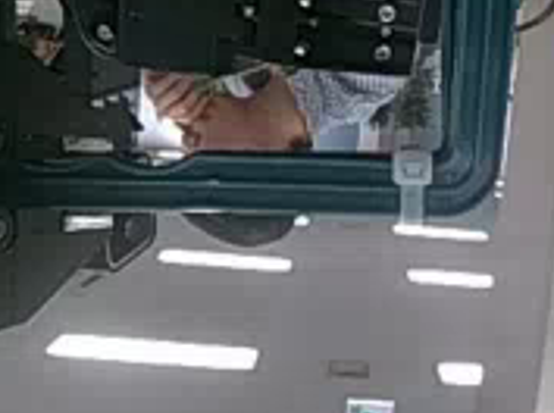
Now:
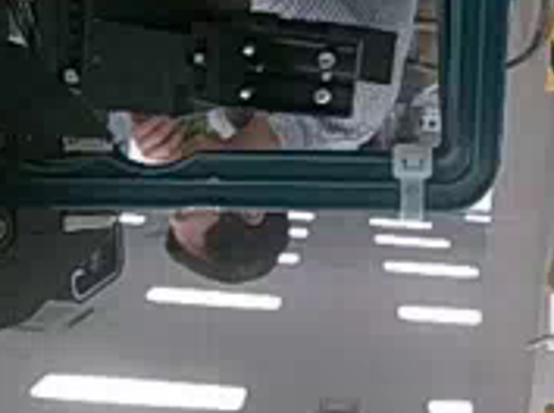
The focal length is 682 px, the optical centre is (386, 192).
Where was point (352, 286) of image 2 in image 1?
[363, 249]
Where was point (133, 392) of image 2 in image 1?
[147, 352]
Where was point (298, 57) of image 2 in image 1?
[358, 10]
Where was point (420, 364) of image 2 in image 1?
[431, 327]
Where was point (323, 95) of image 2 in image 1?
[384, 52]
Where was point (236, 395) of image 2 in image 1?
[248, 356]
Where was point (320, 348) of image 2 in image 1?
[332, 311]
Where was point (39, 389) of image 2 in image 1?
[54, 348]
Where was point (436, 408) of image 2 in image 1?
[447, 370]
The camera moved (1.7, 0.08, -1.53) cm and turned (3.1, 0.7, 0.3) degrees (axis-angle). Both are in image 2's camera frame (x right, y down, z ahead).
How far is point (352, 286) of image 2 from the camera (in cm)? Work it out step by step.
In image 1: (363, 249)
Lens distortion: small
Corrected for the turn = (363, 249) rotated by (-3.1, -0.7, -0.3) degrees = (355, 287)
Parallax in x = 355 - 352 = 3 px, too small to triangulate
Depth: about 380.7 cm
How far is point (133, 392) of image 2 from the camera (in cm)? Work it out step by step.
In image 1: (147, 352)
Lens distortion: small
Corrected for the turn = (147, 352) rotated by (-3.1, -0.7, -0.3) degrees = (135, 394)
Parallax in x = 135 - 133 = 2 px, too small to triangulate
Depth: about 341.9 cm
